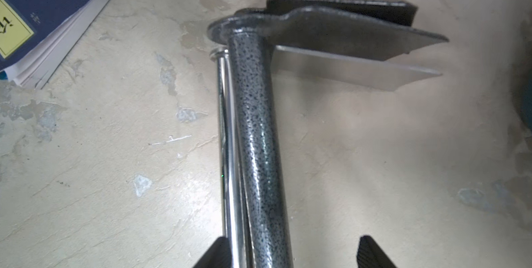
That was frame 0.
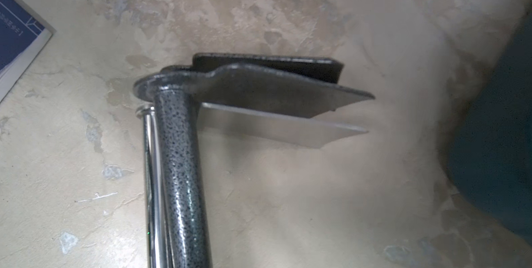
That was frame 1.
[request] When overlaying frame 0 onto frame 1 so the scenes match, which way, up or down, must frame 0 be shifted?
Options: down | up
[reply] down
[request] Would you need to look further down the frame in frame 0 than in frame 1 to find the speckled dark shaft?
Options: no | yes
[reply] no
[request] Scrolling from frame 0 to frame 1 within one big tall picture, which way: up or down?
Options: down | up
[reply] up
